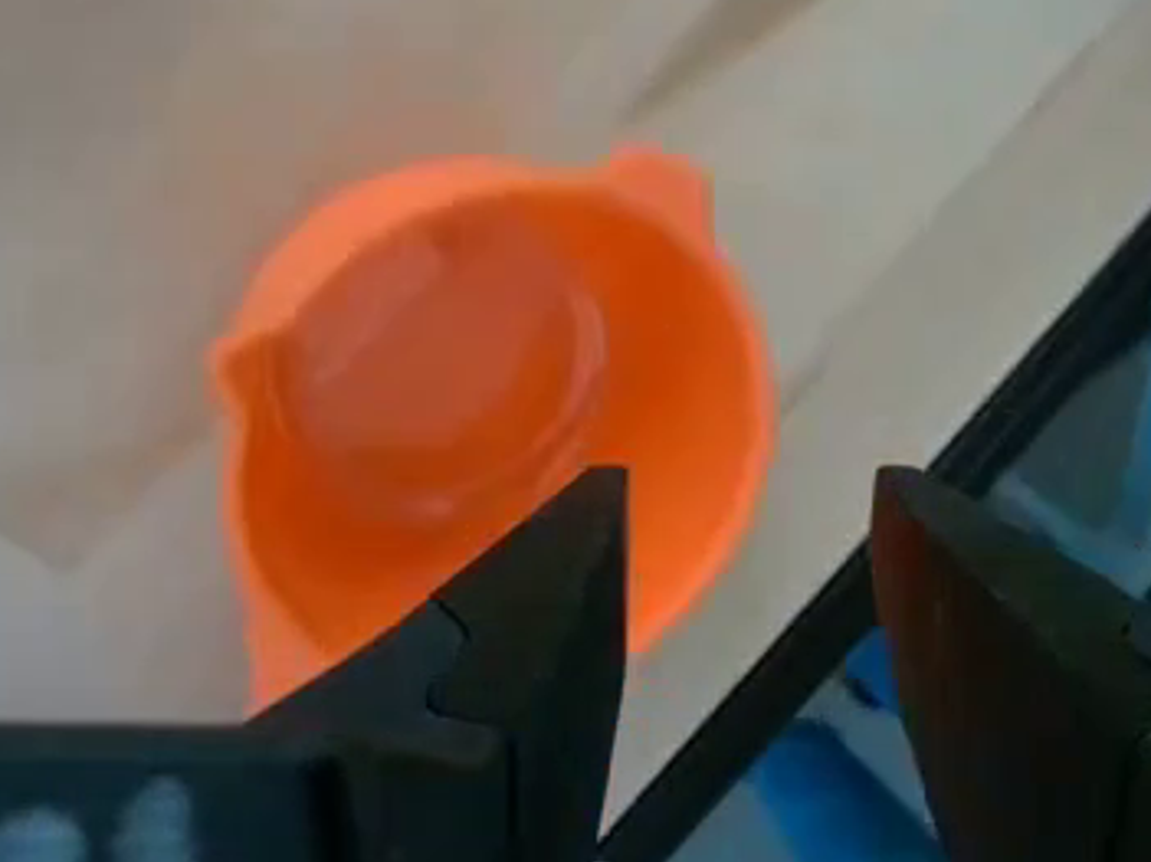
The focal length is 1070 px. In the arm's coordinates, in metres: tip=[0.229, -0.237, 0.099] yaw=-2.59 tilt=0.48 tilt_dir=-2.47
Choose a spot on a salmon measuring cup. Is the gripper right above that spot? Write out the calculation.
Salmon measuring cup: at (500, 339)
Going straight down, the gripper lands at: (464, 289)
Offset right in the image ≈ 0.006 m
Offset up in the image ≈ -0.011 m
Image right, in the arm's axes = (cos(yaw), sin(yaw)) = (cos(-2.59), sin(-2.59)) = (-0.852, -0.524)
Image up, in the arm's axes = (-sin(yaw), cos(yaw)) = (0.524, -0.852)
Move = offset right × image right + offset up × image up = 0.006 × (-0.852, -0.524) + (-0.011) × (0.524, -0.852) = (-0.011, 0.006) m
Target = tip + move = (0.229, -0.237) + (-0.011, 0.006) = (0.218, -0.231) m
Length of the move = √((-0.011)² + 0.006²) = 0.013 m
Lined up (within 0.02 m)? 0.013 < 0.02, so yes
